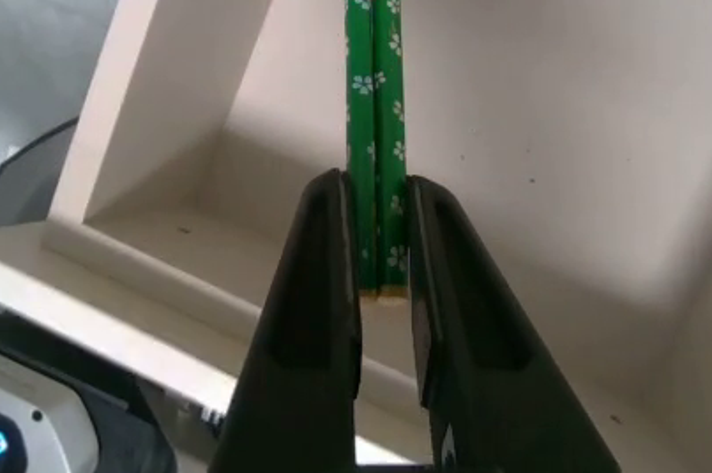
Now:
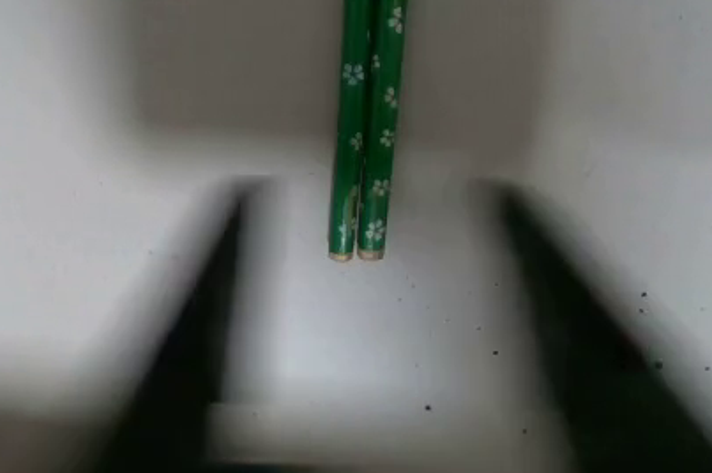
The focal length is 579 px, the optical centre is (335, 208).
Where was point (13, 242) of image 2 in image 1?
[279, 67]
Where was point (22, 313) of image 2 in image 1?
[268, 99]
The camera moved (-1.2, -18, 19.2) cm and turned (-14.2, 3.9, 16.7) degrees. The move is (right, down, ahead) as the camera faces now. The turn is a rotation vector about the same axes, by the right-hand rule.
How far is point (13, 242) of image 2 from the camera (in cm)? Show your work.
In image 1: (279, 67)
Lens distortion: small
Corrected for the turn = (279, 67) rotated by (14.2, -3.9, -16.7) degrees = (167, -67)
Shift in y = -67 - 242 = -309 px
Pixels from centre = -67 - 208 = -275 px
Depth = (focal length × move down - pixels from centre × move ahead) / shift = (579 × (-18) - (-275) × 19.2) / (-309) = (-10422 - (-5280)) / (-309) = -5142 / (-309) = 16.6 cm
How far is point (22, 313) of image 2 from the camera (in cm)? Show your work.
In image 1: (268, 99)
Lens distortion: small
Corrected for the turn = (268, 99) rotated by (14.2, -3.9, -16.7) degrees = (168, -27)
Shift in y = -27 - 313 = -340 px
Pixels from centre = -27 - 208 = -235 px
Depth = (focal length × move down - pixels from centre × move ahead) / shift = (579 × (-18) - (-235) × 19.2) / (-340) = (-10422 - (-4512)) / (-340) = -5910 / (-340) = 17.4 cm
